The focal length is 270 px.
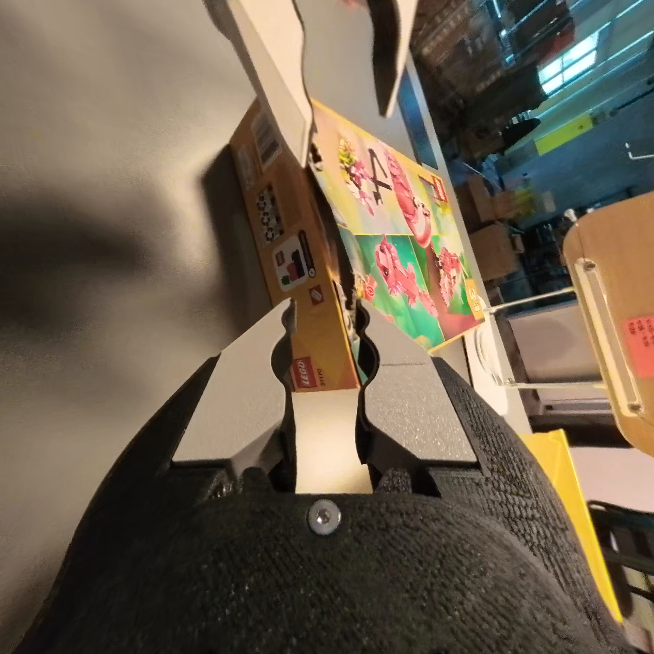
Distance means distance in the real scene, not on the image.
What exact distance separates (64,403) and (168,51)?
8.90 inches

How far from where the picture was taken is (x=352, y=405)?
231 mm

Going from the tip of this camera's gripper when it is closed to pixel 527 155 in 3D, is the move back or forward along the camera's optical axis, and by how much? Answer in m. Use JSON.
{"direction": "forward", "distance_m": 4.271}

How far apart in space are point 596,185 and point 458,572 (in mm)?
5633

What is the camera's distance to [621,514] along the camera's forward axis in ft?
6.204

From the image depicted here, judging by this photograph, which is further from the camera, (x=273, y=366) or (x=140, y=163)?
(x=140, y=163)

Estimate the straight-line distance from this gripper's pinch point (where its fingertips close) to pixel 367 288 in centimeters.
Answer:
3.7

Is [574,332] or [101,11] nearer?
[101,11]

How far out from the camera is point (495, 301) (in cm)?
338.4

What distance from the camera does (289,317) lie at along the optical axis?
12.2cm

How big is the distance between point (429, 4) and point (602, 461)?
17.394 feet

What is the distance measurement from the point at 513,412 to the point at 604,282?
291 millimetres

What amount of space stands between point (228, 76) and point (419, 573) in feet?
1.004

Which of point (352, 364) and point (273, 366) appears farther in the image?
point (352, 364)

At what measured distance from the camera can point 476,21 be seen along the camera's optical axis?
2.862m

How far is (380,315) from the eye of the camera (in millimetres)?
119

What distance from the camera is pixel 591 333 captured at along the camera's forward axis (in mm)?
378

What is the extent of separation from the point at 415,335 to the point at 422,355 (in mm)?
118

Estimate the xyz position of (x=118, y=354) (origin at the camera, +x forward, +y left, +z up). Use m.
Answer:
(0.129, 0.098, -0.013)

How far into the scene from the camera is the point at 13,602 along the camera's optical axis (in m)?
0.094

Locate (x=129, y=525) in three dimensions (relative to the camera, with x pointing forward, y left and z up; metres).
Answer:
(0.053, 0.038, -0.038)

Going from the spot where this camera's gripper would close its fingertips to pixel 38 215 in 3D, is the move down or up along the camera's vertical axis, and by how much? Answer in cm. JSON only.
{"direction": "up", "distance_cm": 3.5}

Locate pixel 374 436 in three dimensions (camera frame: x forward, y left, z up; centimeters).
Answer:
(7.0, -1.2, -2.8)

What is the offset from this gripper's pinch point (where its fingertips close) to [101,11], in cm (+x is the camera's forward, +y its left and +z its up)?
(0.5, 13.0, 16.8)

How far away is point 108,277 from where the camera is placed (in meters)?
0.133

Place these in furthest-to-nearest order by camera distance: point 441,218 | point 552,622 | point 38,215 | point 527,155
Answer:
point 527,155 > point 441,218 > point 38,215 > point 552,622

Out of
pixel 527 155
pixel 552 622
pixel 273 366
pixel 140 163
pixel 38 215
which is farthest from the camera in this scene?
pixel 527 155
